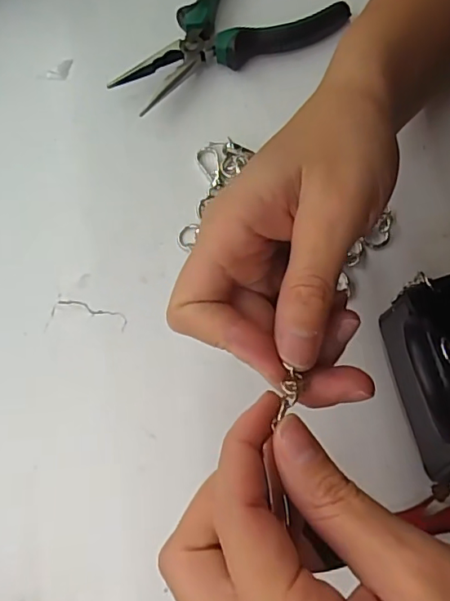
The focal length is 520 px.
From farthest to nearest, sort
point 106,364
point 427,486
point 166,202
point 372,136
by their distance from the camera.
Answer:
point 166,202, point 106,364, point 427,486, point 372,136

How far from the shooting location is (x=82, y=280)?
291 millimetres

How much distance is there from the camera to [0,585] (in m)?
0.246

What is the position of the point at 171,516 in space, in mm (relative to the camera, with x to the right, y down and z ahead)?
(-23, 93, 246)

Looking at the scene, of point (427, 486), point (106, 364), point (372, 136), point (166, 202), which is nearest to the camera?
point (372, 136)

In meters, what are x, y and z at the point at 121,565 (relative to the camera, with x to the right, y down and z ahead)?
(-0.045, 0.114, 0.246)

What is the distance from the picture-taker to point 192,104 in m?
0.319

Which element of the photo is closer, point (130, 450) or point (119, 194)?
point (130, 450)

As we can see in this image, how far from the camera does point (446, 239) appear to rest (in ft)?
0.921

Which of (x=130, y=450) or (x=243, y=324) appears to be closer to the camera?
(x=243, y=324)

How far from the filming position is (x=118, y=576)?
24.6cm

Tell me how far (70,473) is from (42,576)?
0.042 meters

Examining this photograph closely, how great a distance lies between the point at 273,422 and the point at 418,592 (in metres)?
0.060

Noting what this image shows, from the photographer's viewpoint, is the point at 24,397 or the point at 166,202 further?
the point at 166,202

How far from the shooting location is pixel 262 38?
31.6cm

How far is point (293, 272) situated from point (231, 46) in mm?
198

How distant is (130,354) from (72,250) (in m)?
0.072

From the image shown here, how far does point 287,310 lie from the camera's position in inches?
7.13

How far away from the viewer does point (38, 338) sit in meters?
0.283

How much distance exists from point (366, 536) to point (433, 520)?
0.107m

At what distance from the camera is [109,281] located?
0.948 ft

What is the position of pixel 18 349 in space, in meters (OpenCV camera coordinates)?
(-0.108, 0.023, 0.283)

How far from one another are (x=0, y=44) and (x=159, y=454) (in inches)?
11.76
